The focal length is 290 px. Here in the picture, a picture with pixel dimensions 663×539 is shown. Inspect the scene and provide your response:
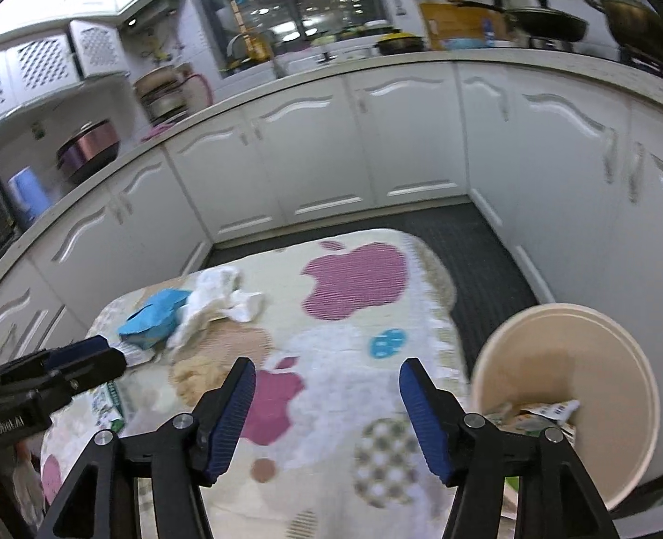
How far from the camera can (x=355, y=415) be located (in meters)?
0.199

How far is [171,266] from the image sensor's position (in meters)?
1.165

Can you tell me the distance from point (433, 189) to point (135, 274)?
1.341 metres

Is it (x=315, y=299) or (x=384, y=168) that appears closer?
(x=315, y=299)

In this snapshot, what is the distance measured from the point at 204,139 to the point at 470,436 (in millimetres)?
1407

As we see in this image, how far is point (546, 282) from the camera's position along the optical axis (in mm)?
662

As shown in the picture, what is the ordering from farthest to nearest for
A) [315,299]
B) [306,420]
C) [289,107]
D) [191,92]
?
[191,92] → [289,107] → [315,299] → [306,420]

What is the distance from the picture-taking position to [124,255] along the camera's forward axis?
88.8cm

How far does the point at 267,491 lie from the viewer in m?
0.163

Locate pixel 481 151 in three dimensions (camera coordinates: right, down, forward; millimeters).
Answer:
(587, -474, 963)

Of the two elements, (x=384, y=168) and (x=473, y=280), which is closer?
(x=473, y=280)

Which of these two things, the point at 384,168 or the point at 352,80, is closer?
the point at 352,80

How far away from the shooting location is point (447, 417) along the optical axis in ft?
0.243

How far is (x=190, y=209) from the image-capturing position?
1.352 meters

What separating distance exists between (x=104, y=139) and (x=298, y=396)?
1290 millimetres

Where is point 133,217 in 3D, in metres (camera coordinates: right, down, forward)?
(-0.792, -0.226, 0.953)

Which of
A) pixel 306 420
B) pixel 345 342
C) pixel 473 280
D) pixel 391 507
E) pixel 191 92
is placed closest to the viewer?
pixel 391 507

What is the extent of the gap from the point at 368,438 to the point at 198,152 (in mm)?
1380

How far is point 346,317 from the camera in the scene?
28.2 centimetres

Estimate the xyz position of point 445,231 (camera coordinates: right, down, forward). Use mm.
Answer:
(487, -167, 1171)

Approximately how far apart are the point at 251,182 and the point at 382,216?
0.650 m

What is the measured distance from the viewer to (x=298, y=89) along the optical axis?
1.015m

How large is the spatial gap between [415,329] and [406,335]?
0.034ft
